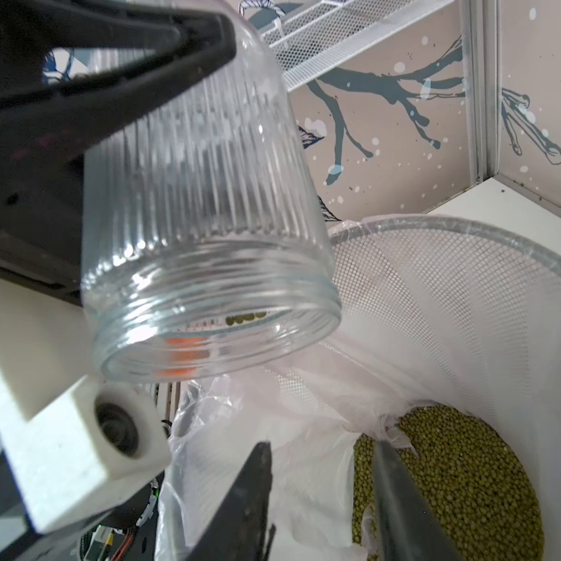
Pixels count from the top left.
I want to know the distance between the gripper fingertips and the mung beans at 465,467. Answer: 30.1 centimeters
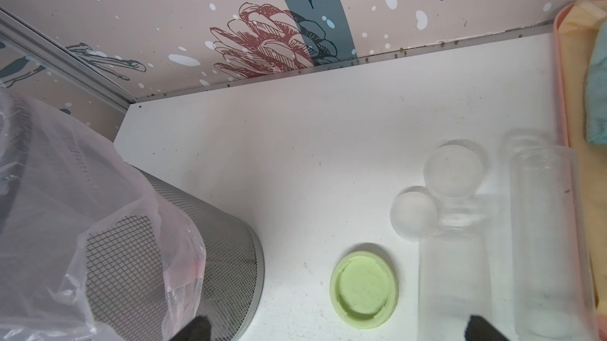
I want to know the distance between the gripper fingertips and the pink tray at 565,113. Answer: 35.1 centimeters
